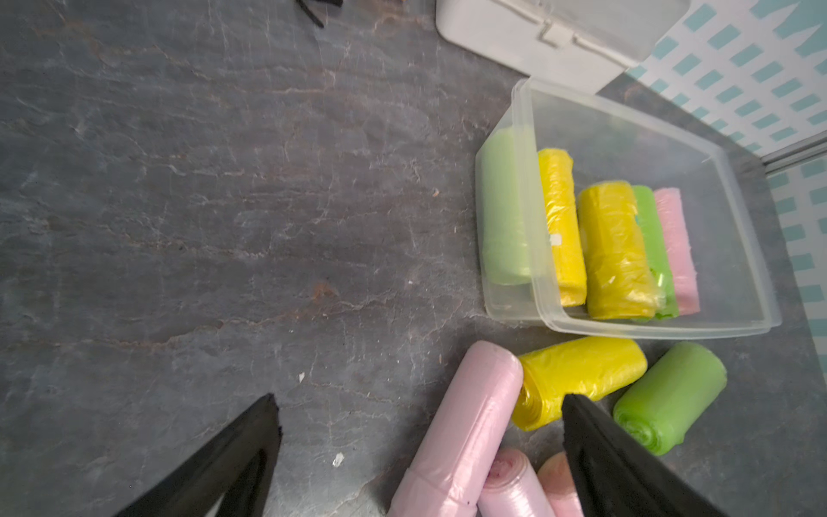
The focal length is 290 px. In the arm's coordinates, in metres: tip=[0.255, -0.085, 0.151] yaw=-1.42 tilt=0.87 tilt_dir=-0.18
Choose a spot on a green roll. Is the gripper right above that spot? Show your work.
Green roll: at (644, 196)
Where the gripper would land: (350, 384)
Error right in the image: about 0.312 m
Error up in the image: about 0.181 m
Image right, in the arm's axes = (cos(yaw), sin(yaw)) = (cos(-1.42), sin(-1.42)) = (0.150, -0.989)
Image up, in the arm's axes = (-sin(yaw), cos(yaw)) = (0.989, 0.150)
Move = error right * image right + error up * image up = 0.312 * (0.150, -0.989) + 0.181 * (0.989, 0.150) = (0.226, -0.281) m
Goal = tip + move = (0.255, -0.085) + (0.226, -0.281) = (0.481, -0.366) m
Length of the move = sqrt(0.226^2 + (-0.281)^2) = 0.361 m
Lined up (within 0.02 m)? 0.361 >= 0.02, so no
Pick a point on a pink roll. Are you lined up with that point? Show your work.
Pink roll: at (440, 487)
Where the gripper would land: (350, 384)
Error right in the image: about 0.052 m
Error up in the image: about -0.054 m
Image right, in the arm's axes = (cos(yaw), sin(yaw)) = (cos(-1.42), sin(-1.42)) = (0.150, -0.989)
Image up, in the arm's axes = (-sin(yaw), cos(yaw)) = (0.989, 0.150)
Move = error right * image right + error up * image up = 0.052 * (0.150, -0.989) + (-0.054) * (0.989, 0.150) = (-0.046, -0.060) m
Goal = tip + move = (0.255, -0.085) + (-0.046, -0.060) = (0.209, -0.145) m
Length of the move = sqrt((-0.046)^2 + (-0.060)^2) = 0.076 m
Lined up (within 0.02 m)? 0.076 >= 0.02, so no
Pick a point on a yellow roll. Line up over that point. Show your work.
Yellow roll: at (555, 160)
Where the gripper would land: (350, 384)
Error right in the image: about 0.175 m
Error up in the image: about 0.189 m
Image right, in the arm's axes = (cos(yaw), sin(yaw)) = (cos(-1.42), sin(-1.42)) = (0.150, -0.989)
Image up, in the arm's axes = (-sin(yaw), cos(yaw)) = (0.989, 0.150)
Move = error right * image right + error up * image up = 0.175 * (0.150, -0.989) + 0.189 * (0.989, 0.150) = (0.213, -0.145) m
Goal = tip + move = (0.255, -0.085) + (0.213, -0.145) = (0.468, -0.230) m
Length of the move = sqrt(0.213^2 + (-0.145)^2) = 0.258 m
Lined up already (within 0.02 m)? 0.258 >= 0.02, so no
